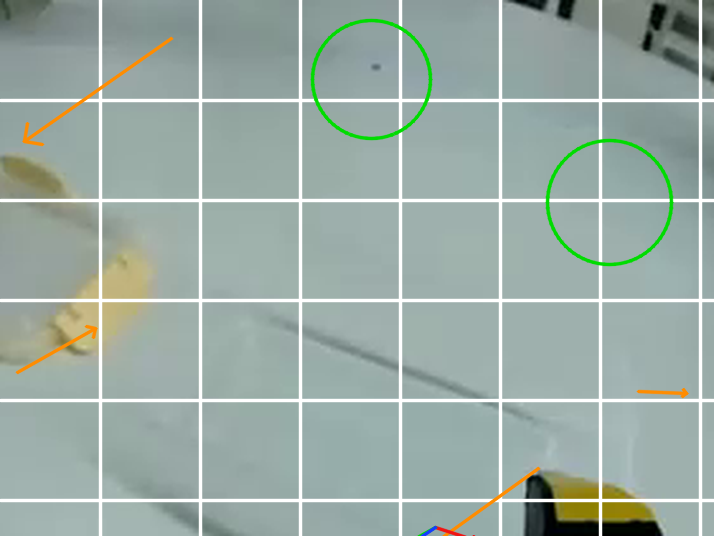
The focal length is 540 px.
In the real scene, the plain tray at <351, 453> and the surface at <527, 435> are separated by 86 mm, point to point.
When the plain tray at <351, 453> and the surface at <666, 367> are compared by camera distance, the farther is the surface at <666, 367>.
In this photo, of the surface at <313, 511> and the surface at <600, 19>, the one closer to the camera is the surface at <313, 511>.
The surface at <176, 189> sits 330 mm from the camera.
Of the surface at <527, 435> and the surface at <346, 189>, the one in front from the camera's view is the surface at <527, 435>.
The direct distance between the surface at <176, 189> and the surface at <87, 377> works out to 152 mm.
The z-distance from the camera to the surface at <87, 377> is 216 mm.
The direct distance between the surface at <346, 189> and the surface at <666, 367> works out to 241 mm.
